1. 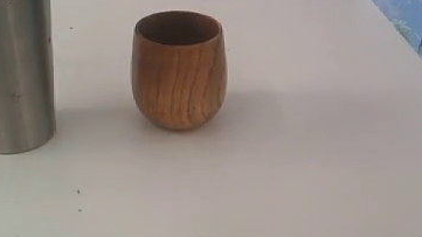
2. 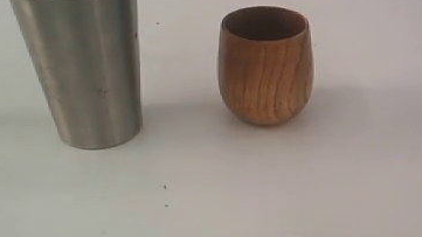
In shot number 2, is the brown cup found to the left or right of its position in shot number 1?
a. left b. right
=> b. right
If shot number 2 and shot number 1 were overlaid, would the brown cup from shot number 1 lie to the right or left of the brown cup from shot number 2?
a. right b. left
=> b. left
